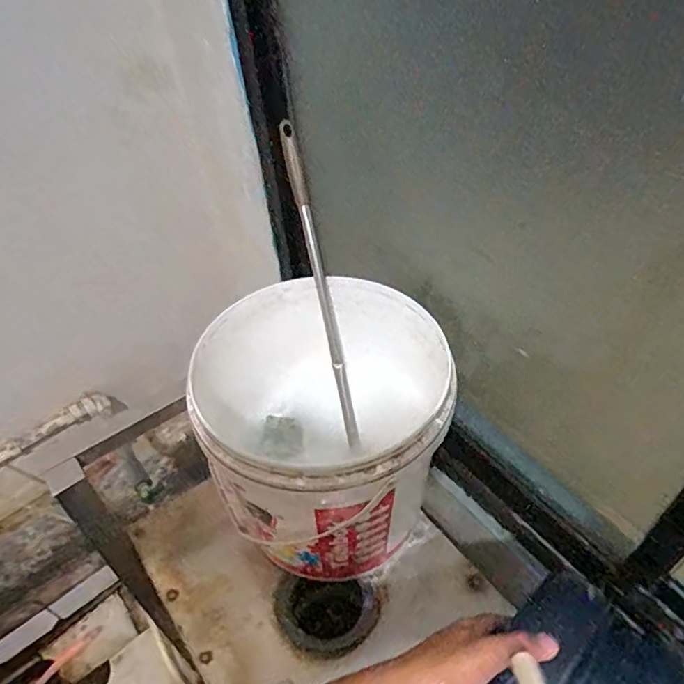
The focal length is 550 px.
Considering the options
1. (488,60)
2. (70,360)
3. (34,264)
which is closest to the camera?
(488,60)

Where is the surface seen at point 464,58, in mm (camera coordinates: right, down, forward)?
(160, -368, 709)

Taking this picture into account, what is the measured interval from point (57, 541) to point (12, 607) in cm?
19.7

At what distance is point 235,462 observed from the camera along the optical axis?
550 mm

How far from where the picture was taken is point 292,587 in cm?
74.4

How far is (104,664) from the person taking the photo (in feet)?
4.389

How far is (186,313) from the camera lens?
1.206 meters

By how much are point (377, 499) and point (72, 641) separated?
1.212m

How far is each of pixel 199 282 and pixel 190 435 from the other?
35.6 cm

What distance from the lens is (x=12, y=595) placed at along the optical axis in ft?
3.909

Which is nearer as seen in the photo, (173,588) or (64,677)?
(173,588)

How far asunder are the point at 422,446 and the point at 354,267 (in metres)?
0.284

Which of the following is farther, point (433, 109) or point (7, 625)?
point (7, 625)

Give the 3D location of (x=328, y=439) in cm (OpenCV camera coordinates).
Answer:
(-2.2, 16.0, 90.0)

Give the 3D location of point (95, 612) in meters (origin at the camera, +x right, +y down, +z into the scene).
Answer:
(-0.626, 0.688, 1.389)

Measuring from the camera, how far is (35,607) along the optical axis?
126.4cm

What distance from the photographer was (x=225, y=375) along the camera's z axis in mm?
775

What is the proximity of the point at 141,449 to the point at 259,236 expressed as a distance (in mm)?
542

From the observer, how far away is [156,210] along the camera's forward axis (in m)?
1.036

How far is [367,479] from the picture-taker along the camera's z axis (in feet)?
1.783

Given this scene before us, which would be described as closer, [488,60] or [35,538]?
[488,60]

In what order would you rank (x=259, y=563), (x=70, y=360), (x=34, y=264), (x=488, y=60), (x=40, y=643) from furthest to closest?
(x=40, y=643) → (x=70, y=360) → (x=34, y=264) → (x=259, y=563) → (x=488, y=60)

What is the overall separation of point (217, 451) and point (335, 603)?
1.033 ft
